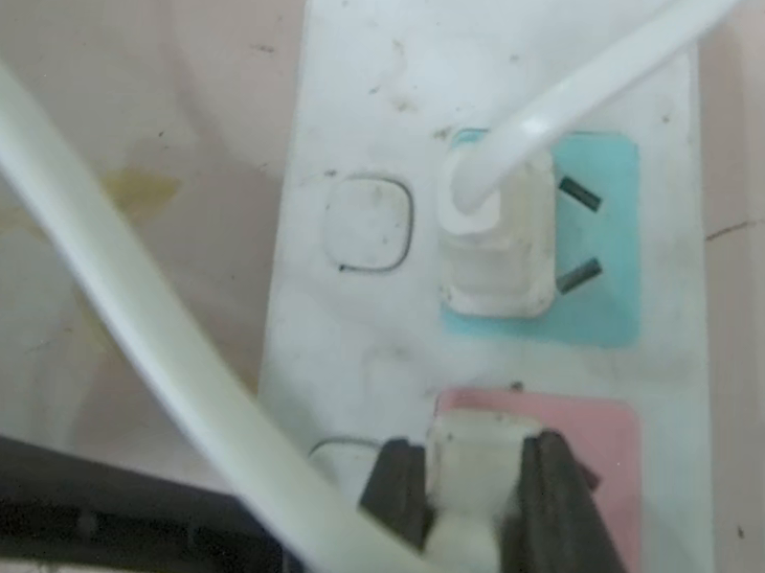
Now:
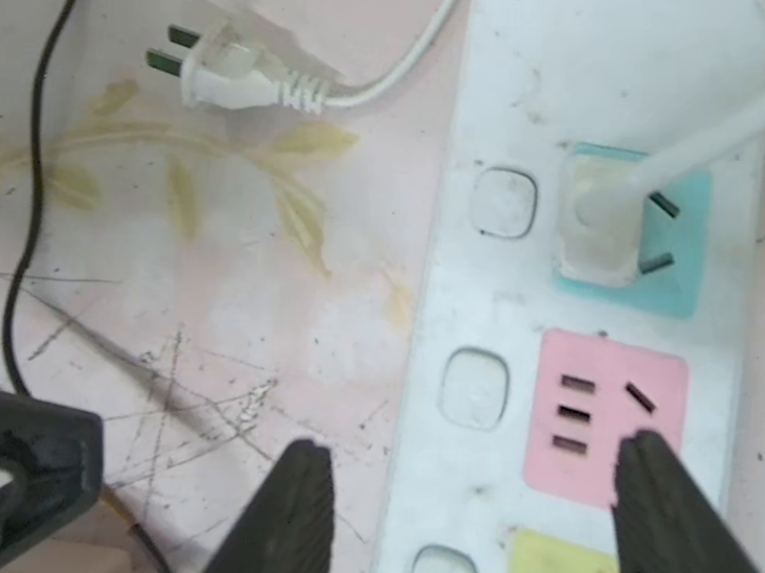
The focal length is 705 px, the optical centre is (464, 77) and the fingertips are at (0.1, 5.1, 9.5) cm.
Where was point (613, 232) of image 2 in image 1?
[514, 227]
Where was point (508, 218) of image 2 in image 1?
[374, 242]
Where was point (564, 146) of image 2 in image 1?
[443, 137]
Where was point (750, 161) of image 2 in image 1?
[684, 123]
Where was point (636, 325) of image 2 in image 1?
[562, 366]
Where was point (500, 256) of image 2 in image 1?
[369, 298]
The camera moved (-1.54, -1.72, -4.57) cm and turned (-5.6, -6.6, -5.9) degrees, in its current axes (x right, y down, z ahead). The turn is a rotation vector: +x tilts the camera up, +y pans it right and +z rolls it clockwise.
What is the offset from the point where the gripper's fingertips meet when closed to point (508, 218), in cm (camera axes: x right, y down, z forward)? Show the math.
In image 1: (374, 242)
Lens distortion: small
Corrected for the turn = (374, 242) rotated by (5.6, 6.6, 5.9) degrees = (444, 164)
Shift in x = 444 - 508 = -64 px
Pixels from centre = 444 - 464 = -20 px
Depth = (focal length * move right - pixels from centre * move ahead) / shift = (705 * (-1.54) - (-20) * (-4.57)) / (-64) = (-1085.7 - 91.4) / (-64) = -1177.1 / (-64) = 18.4 cm
Right of the camera: about 1.1 cm
Down from the camera: about 3.4 cm
From the fingertips = (right, down, depth) - fingertips = (1.1, 3.4, 18.4) - (0.1, 5.1, 9.5) = (1.0, -1.7, 8.9) cm
Between the fingers? no
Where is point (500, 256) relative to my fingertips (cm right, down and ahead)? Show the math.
In image 1: (369, 298)
Lens distortion: small
Corrected for the turn = (369, 298) rotated by (5.6, 6.6, 5.9) degrees = (434, 216)
Shift in x = 434 - 500 = -66 px
Pixels from centre = 434 - 464 = -30 px
Depth = (focal length * move right - pixels from centre * move ahead) / shift = (705 * (-1.54) - (-30) * (-4.57)) / (-66) = (-1085.7 - 137.1) / (-66) = -1222.8 / (-66) = 18.5 cm
Right of the camera: about 1.0 cm
Down from the camera: about 4.4 cm
From the fingertips = (right, down, depth) - fingertips = (1.0, 4.4, 18.5) - (0.1, 5.1, 9.5) = (0.9, -0.7, 9.0) cm
Between the fingers? no
